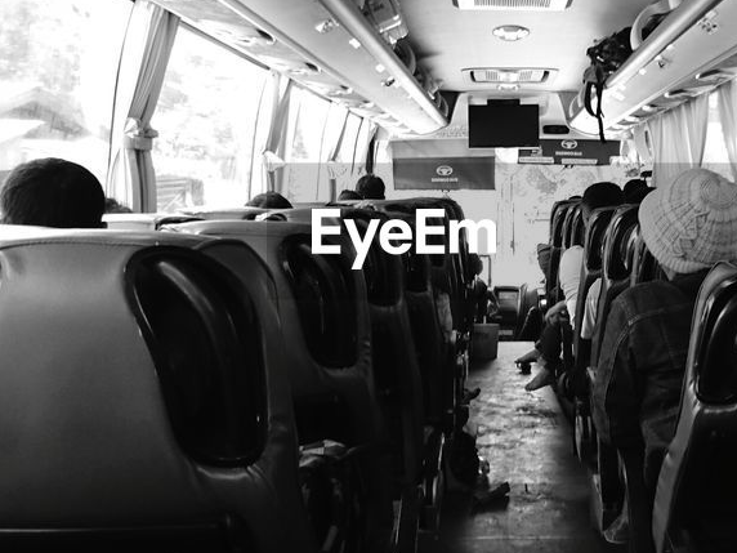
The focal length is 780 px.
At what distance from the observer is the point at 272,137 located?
9580 mm

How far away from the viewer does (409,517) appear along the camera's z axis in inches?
113

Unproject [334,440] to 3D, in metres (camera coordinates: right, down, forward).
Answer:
(-0.09, 0.51, 2.57)

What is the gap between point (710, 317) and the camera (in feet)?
5.35

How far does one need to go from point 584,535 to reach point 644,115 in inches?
349

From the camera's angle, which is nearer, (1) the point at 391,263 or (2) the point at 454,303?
(1) the point at 391,263

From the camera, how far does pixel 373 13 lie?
6.39 metres

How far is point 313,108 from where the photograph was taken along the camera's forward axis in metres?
11.4

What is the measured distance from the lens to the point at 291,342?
238 cm

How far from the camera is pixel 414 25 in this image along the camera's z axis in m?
8.03

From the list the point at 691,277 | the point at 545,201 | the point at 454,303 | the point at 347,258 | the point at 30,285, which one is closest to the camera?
the point at 30,285

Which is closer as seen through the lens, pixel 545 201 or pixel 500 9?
pixel 500 9

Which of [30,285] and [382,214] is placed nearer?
[30,285]

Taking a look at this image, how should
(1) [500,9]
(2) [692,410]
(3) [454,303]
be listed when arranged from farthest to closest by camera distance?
(1) [500,9]
(3) [454,303]
(2) [692,410]

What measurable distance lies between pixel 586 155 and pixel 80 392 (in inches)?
506

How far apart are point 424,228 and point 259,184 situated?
4.95 m

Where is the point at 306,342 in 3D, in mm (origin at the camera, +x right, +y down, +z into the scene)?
(-166, 189, 2412)

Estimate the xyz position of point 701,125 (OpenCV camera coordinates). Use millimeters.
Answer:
(4683, -2122, 10280)

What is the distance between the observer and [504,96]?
1298cm

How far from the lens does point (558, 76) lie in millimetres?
10927

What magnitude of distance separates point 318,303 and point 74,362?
119 cm

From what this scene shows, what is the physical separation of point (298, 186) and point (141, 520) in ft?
34.4

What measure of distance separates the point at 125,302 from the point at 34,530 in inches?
16.7
